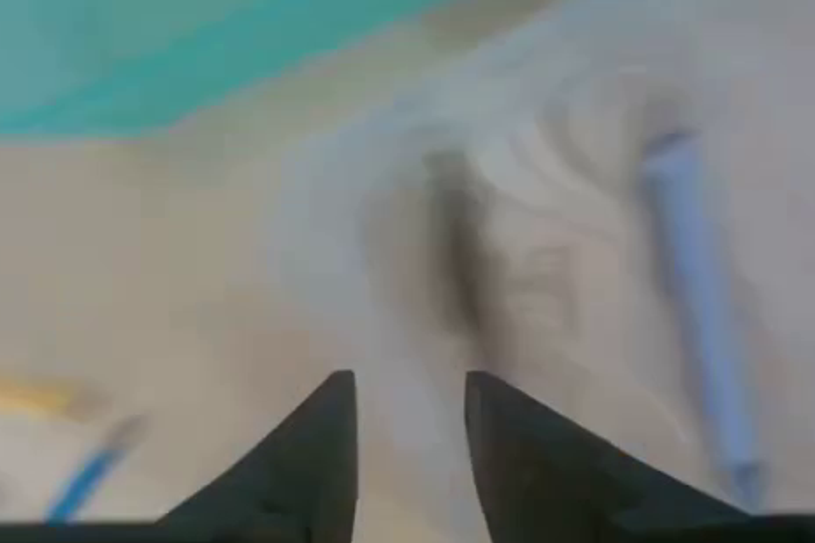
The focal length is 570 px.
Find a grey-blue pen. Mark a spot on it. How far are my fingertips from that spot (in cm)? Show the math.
Where the fingertips would meet: at (421, 408), depth: about 10.9 cm
Grey-blue pen: at (671, 167), depth: about 19.1 cm
Ahead = object depth - fingertip depth = 19.1 - 10.9 = 8.2 cm
Right of the fingertips: about 9.3 cm
Down from the fingertips: about -6.7 cm
Straight-line distance = sqrt(ahead^2 + right^2 + down^2) = sqrt(8.2^2 + 9.3^2 + (-6.7)^2) = 14.1 cm
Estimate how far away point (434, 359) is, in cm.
20.9
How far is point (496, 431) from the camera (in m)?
0.088
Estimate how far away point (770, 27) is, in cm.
18.2
